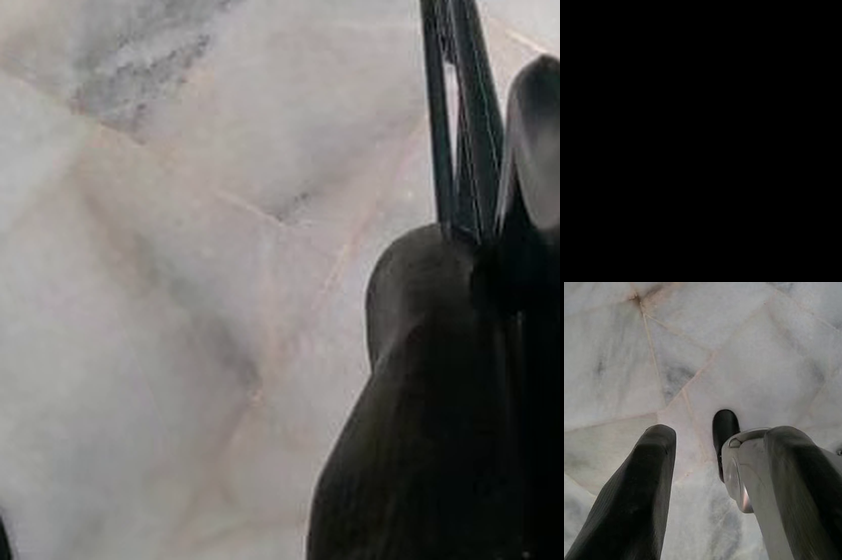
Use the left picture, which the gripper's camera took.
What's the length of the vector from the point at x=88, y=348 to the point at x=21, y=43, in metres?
about 0.285 m
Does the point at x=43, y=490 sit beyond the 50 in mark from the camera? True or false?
false
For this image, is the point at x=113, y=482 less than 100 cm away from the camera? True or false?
true
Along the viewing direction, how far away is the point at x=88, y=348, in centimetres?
about 70.8 cm
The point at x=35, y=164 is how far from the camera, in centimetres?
about 74.3 cm
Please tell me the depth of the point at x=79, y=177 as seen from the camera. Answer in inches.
about 28.9 in
